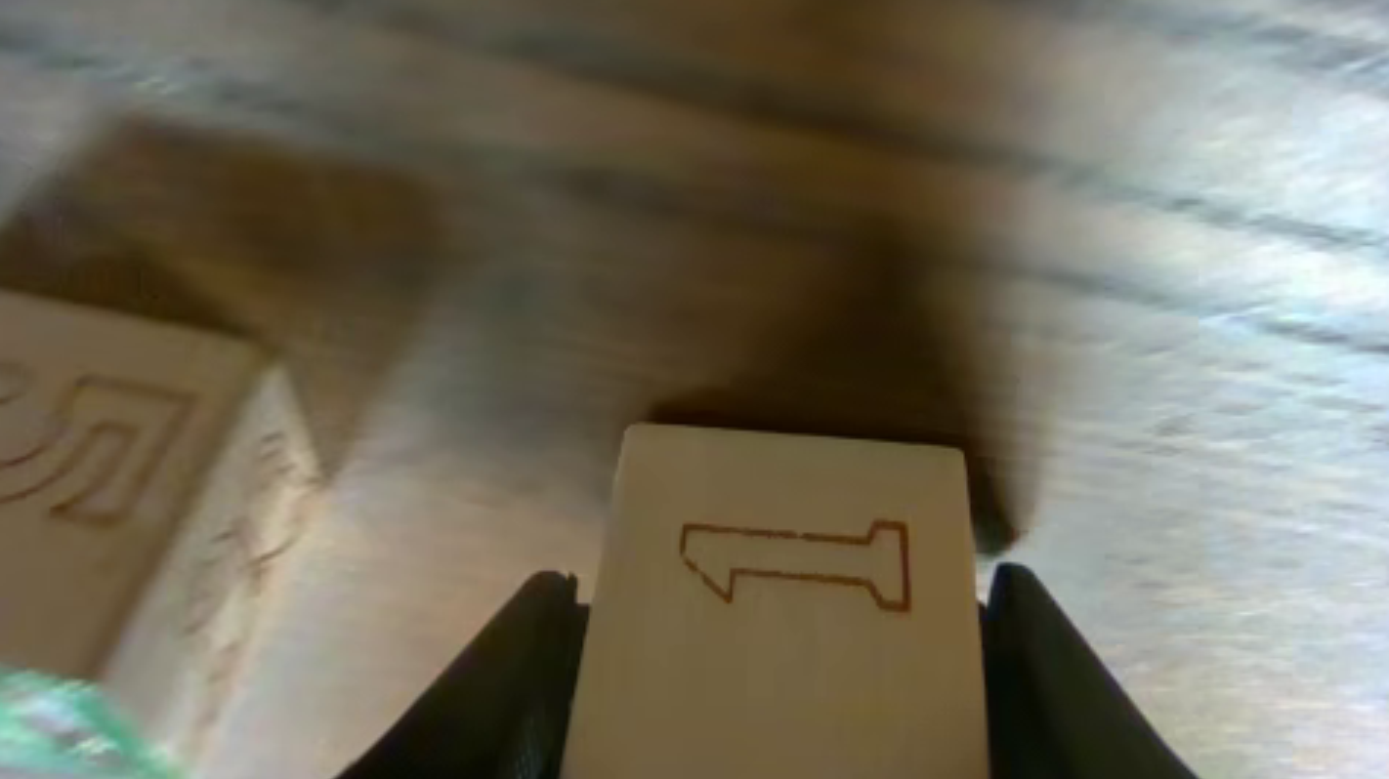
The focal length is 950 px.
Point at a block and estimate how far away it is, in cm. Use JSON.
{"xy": [778, 692], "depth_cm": 7.2}
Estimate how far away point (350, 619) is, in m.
0.134
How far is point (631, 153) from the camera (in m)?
0.065
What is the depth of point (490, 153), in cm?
6.7
